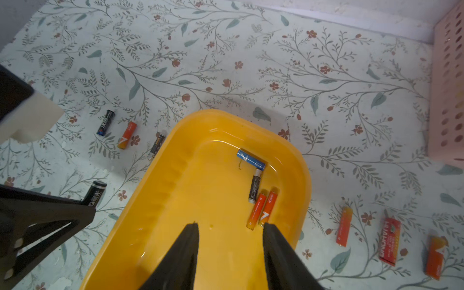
**Tell me the along-axis distance from the gripper's tips to the blue battery. Measure in centimeters. Round it.**
13

**Side offset from my fingertips to the blue battery? Measure in centimeters. Round it.**
right by 3

